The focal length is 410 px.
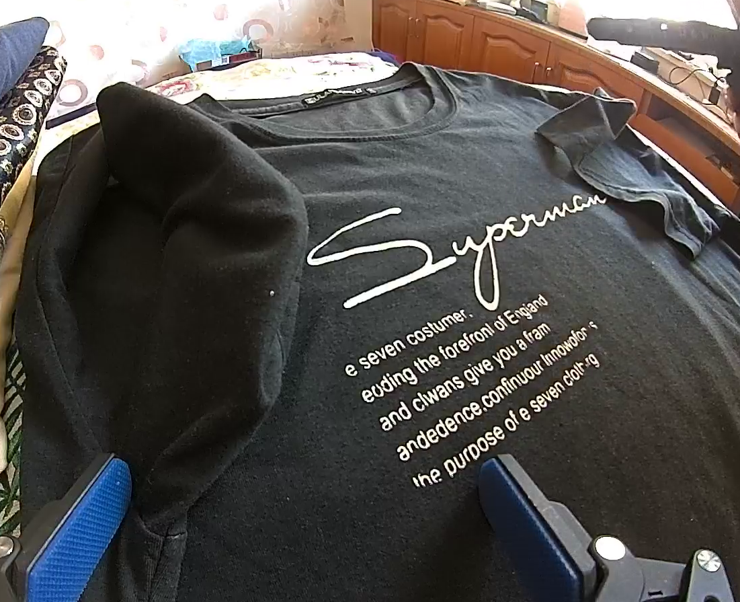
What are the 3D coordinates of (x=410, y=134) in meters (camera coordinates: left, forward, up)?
(-0.028, 0.246, 0.103)

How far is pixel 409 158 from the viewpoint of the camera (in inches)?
8.91

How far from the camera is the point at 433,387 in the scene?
0.13 meters

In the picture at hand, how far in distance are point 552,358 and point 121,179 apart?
197 millimetres

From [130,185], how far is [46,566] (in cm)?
15.9

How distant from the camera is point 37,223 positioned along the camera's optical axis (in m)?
0.14

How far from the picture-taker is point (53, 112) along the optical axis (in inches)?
51.98

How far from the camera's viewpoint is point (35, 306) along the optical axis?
0.11 meters

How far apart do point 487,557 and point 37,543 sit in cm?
11.0

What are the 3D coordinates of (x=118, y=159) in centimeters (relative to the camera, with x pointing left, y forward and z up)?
(11.0, 15.6, 6.8)

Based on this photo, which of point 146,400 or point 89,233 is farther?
point 89,233

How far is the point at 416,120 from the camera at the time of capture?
0.890 feet

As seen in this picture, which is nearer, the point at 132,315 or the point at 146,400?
the point at 146,400

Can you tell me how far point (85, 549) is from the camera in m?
0.06

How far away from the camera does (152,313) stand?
12.5cm

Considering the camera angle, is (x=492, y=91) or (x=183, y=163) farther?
(x=492, y=91)

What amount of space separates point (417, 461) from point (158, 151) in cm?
15.2

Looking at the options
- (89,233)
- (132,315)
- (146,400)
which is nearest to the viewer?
(146,400)

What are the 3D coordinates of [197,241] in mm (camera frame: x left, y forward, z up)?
(58, 133, 21)

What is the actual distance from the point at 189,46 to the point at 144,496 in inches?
77.61

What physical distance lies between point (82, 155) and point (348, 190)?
13.1 cm

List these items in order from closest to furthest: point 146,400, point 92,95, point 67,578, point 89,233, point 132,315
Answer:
point 67,578
point 146,400
point 132,315
point 89,233
point 92,95

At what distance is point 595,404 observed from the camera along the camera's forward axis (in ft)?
0.43
